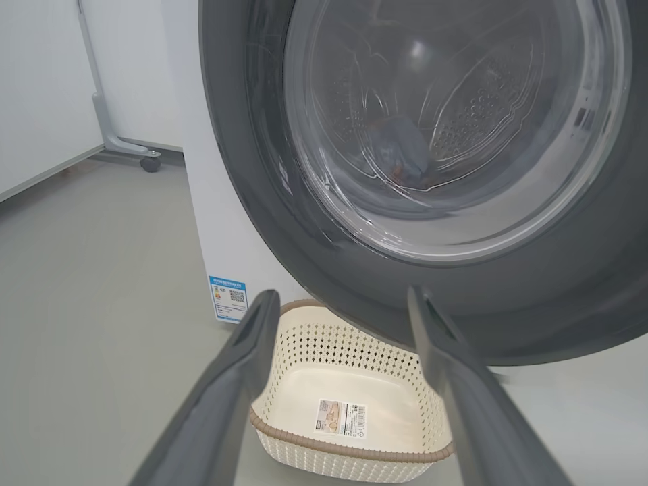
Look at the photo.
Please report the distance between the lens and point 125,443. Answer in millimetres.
Around 424 mm.
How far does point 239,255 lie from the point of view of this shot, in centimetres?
Around 52.5 cm.
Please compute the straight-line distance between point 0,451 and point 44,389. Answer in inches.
Around 3.3 in.
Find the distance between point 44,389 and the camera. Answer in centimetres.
Around 44.4 cm.
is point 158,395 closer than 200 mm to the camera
No.
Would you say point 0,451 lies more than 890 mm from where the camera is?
No.
